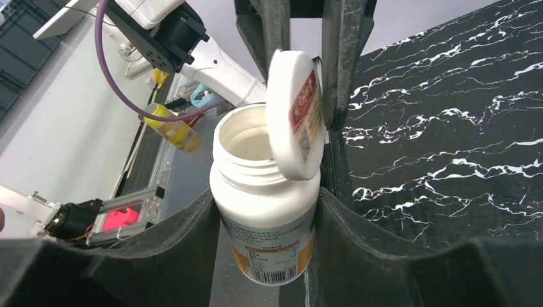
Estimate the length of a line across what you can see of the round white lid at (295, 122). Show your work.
True span ≈ 4.1 cm
Edge pixels: (287, 51), (302, 179)
Apparent span = √((302 - 287)² + (179 - 51)²) = 129 px
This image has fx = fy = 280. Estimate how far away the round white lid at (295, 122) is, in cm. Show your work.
Distance from the camera = focal length × true span / apparent span = 280 × 4.1 / 129 = 8.9 cm
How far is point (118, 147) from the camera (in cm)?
239.7
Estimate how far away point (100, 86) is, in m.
2.336
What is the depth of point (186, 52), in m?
0.415
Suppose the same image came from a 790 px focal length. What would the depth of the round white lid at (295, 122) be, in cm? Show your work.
Distance from the camera = focal length × true span / apparent span = 790 × 4.1 / 129 = 25.1 cm
